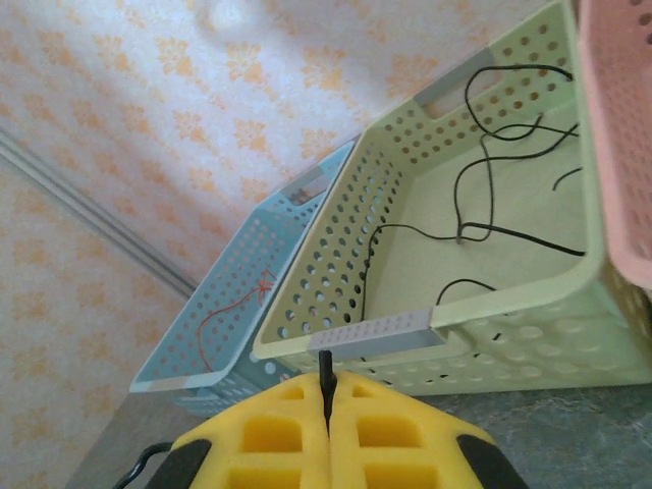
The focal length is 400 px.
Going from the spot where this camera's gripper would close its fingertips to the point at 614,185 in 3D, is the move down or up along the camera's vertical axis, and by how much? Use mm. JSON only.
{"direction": "up", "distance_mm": 54}

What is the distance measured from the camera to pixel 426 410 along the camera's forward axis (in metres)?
0.07

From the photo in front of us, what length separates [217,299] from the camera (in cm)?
48.8

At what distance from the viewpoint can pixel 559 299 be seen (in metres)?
0.13

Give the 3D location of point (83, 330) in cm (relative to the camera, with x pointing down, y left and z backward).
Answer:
(16.0, 44.2, -70.6)

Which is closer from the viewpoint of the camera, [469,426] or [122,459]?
[469,426]

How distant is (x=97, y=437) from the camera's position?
67.0 centimetres

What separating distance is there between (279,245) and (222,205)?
0.436 ft

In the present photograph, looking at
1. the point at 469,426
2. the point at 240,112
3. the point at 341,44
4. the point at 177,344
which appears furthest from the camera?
the point at 240,112

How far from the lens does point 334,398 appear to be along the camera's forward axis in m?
0.08

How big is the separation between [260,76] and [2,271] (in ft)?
1.84

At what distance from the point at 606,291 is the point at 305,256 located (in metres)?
0.22

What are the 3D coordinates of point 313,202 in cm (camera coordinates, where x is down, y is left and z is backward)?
(-5.1, 2.2, -52.3)

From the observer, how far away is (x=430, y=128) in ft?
1.34

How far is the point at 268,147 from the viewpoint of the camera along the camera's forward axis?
20.38 inches

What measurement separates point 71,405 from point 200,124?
520 millimetres

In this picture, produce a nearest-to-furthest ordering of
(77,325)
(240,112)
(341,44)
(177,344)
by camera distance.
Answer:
(341,44) < (177,344) < (240,112) < (77,325)

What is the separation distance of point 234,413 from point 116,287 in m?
0.80

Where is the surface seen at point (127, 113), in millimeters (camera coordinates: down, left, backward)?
(-181, 288, -562)

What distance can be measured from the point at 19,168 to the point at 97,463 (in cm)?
51.6

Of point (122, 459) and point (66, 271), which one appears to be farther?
point (66, 271)

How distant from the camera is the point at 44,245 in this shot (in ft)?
2.31

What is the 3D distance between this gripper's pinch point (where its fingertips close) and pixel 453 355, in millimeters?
109

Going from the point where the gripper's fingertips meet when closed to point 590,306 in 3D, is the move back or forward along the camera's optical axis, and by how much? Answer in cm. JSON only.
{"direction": "forward", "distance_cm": 4.2}

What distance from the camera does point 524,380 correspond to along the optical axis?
0.19 metres

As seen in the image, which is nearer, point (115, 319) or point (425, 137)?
point (425, 137)

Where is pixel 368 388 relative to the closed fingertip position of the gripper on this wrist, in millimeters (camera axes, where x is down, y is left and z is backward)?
(-5, -7, 12)
